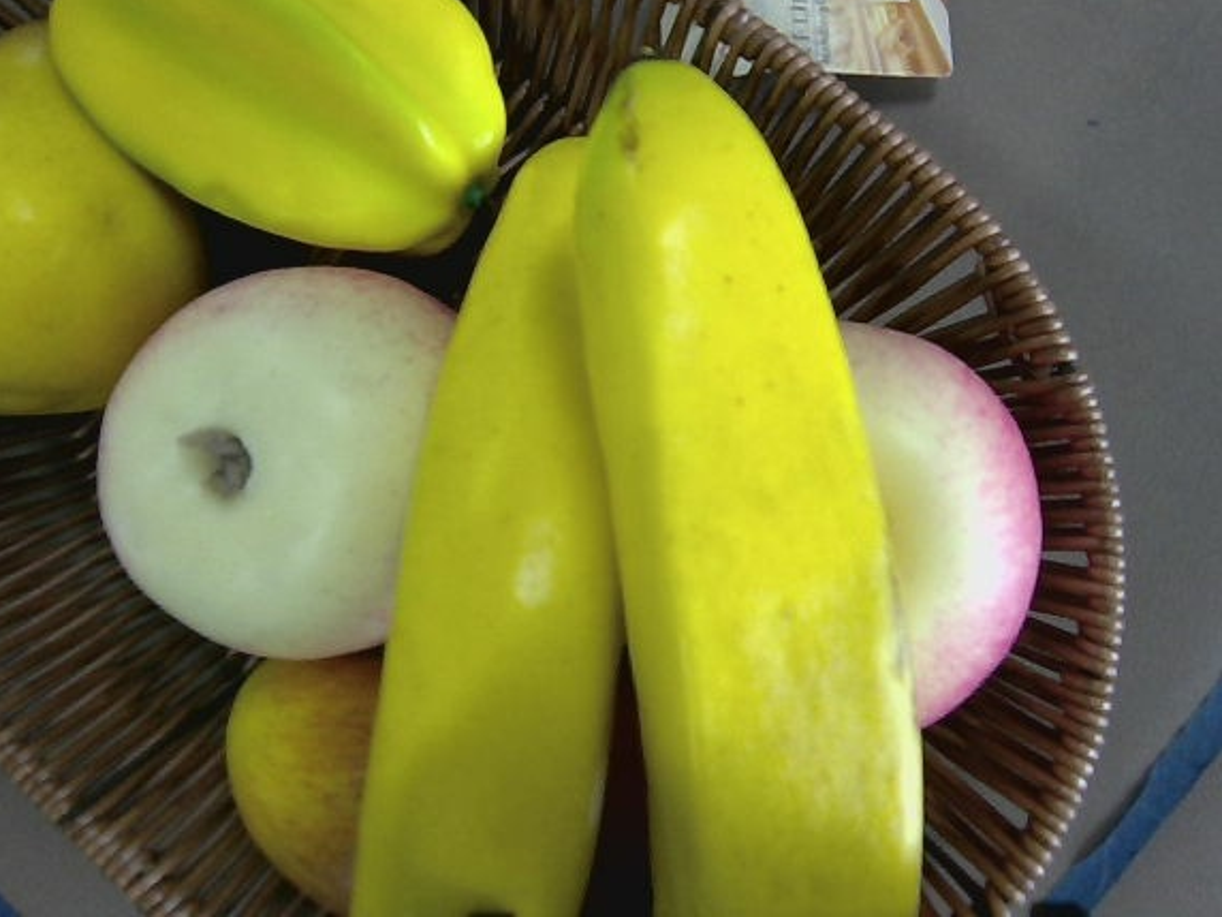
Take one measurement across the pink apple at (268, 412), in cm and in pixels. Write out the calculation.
Actual span ~ 7.2 cm
Opposite edges: (219, 642), (300, 268)
Span in pixels = sqrt((300 - 219)**2 + (642 - 268)**2) = 383 px
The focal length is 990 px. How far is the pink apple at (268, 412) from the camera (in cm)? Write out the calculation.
Distance from the camera = focal length * actual span / span in pixels = 990 * 7.2 / 383 = 18.6 cm
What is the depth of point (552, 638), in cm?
13.2
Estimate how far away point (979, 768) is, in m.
0.208
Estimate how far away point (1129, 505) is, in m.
0.239
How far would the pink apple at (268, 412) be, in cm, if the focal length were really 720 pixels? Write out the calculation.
Distance from the camera = focal length * actual span / span in pixels = 720 * 7.2 / 383 = 13.5 cm
